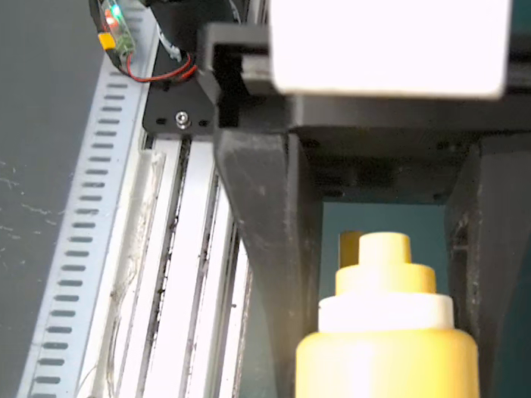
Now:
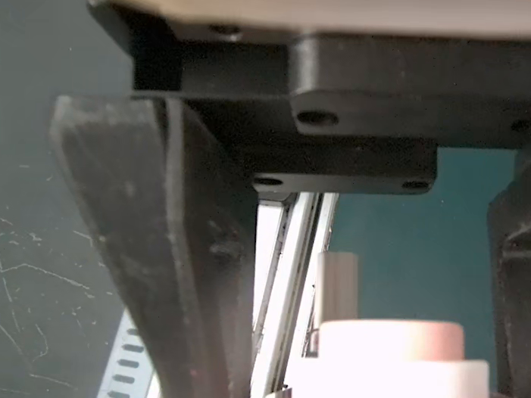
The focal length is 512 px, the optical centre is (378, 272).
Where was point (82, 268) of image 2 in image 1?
[1, 211]
